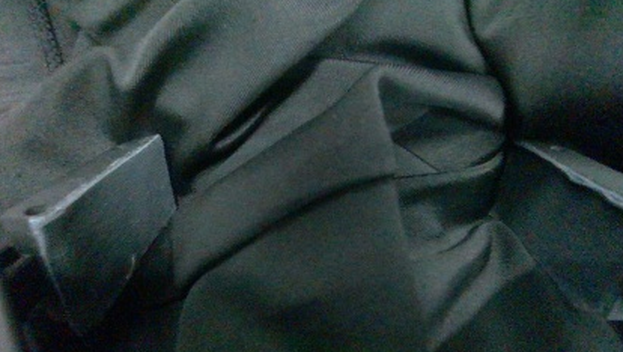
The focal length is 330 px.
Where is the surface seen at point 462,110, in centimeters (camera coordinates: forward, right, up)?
(8.3, 3.9, 1.7)

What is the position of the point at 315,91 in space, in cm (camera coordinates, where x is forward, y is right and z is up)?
(8.5, 0.1, 2.2)

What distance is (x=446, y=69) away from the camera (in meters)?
0.085

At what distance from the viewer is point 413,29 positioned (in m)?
0.081

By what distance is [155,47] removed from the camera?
0.079 metres

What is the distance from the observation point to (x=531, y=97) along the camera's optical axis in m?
0.082

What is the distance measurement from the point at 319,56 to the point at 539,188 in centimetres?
6.2

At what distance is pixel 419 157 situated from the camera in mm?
86

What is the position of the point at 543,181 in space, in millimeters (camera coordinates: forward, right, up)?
(76, 54, -1)

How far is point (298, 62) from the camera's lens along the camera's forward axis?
83 mm

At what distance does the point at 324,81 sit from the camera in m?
0.084

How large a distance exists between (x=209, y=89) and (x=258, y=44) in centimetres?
1.7

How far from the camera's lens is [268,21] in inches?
3.13

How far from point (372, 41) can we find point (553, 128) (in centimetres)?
5.1

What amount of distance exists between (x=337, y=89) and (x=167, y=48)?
0.043 meters

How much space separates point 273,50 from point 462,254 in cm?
7.0

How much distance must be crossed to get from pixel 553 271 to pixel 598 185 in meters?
0.023

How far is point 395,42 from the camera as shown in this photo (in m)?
0.082
